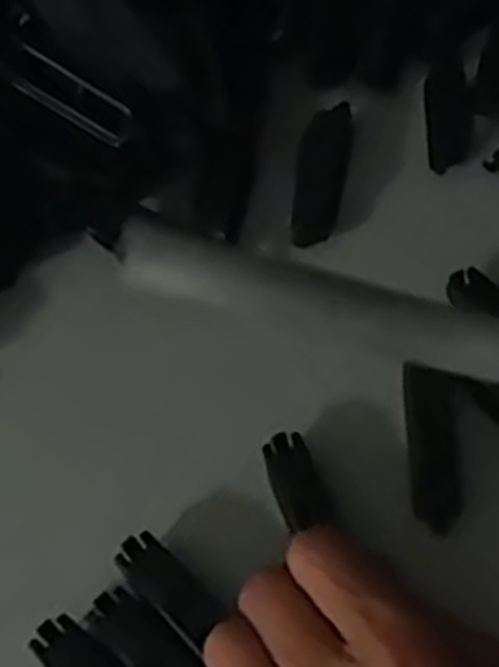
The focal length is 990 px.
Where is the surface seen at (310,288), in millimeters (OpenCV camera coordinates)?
(17, -12, 265)

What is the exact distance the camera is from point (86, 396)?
389 mm

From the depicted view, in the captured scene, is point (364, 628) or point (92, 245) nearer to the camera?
point (364, 628)

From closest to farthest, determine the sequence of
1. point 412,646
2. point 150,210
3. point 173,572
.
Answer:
point 412,646 < point 173,572 < point 150,210

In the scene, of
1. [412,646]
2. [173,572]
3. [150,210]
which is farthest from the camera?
[150,210]

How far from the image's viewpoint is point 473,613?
0.343 m

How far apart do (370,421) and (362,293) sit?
114mm

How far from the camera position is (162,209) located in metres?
0.412

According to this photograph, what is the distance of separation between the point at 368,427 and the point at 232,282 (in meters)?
0.125

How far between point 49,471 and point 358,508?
11.4 centimetres

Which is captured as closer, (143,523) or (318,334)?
(318,334)

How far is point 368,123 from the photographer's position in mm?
447

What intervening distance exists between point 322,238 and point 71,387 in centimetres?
11.9

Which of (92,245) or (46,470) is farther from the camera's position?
(92,245)

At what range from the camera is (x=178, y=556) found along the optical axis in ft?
1.171

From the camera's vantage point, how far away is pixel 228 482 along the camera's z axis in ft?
1.209

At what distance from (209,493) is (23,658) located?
0.081 m

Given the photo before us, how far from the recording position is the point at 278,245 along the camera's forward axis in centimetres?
41.9

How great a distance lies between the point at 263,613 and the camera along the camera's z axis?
0.959 feet

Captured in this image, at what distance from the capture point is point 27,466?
37.9 centimetres

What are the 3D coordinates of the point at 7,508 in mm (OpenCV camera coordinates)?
(-86, 62, 371)

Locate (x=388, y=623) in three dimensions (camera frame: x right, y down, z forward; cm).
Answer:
(3.8, 7.8, 26.7)

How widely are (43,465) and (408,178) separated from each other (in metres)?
0.196
